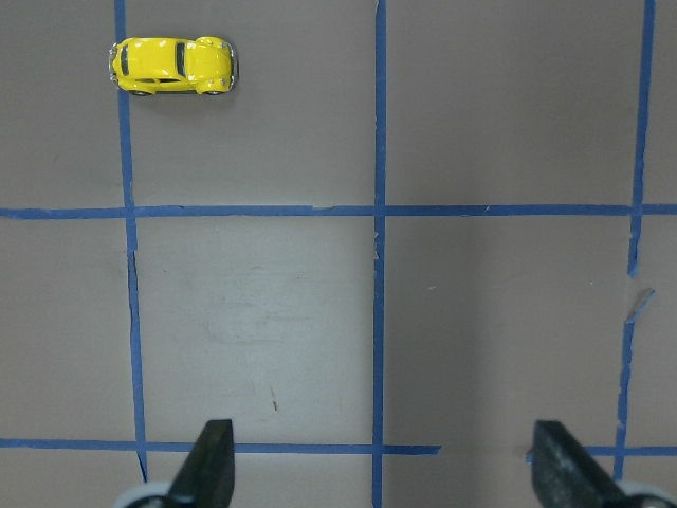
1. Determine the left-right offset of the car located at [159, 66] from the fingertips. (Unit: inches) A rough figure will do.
left: 7 in
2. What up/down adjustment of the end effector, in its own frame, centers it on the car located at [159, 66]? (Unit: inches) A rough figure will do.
up: 8 in
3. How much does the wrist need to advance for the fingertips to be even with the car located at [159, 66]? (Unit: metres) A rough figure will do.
0.29 m
